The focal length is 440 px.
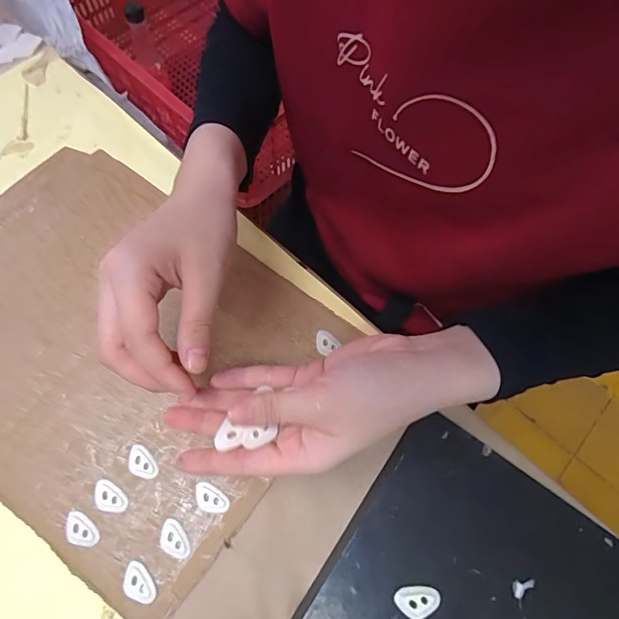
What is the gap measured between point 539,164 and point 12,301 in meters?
0.37

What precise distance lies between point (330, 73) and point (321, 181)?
104 mm

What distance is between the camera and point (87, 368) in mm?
328

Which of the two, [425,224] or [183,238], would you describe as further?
[425,224]

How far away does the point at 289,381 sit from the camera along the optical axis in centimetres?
27.0

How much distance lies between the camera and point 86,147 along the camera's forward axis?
0.40m

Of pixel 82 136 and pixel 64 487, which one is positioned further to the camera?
pixel 82 136

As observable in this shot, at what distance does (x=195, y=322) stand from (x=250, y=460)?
83 mm

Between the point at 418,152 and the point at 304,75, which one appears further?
the point at 304,75

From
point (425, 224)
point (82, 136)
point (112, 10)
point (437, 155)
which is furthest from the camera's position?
point (112, 10)

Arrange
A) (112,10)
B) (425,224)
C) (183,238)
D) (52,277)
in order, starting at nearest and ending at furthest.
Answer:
(183,238) → (425,224) → (52,277) → (112,10)

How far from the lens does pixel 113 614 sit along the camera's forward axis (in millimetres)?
276

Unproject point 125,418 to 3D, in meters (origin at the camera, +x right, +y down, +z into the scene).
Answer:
(-0.131, 0.078, 0.315)

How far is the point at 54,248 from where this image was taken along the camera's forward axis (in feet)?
1.19

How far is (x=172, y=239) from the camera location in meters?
0.24

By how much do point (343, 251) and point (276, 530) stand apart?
0.25 m

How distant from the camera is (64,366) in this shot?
12.92 inches

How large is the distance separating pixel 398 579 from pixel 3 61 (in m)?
0.56

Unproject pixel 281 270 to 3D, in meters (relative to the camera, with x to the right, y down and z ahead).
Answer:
(-0.024, -0.033, 0.370)

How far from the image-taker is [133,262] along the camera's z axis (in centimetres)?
22.8

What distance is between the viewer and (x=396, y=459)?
0.972ft

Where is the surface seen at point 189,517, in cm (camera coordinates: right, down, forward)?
(-8.0, 13.9, 29.4)

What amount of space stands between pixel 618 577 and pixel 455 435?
0.12 meters
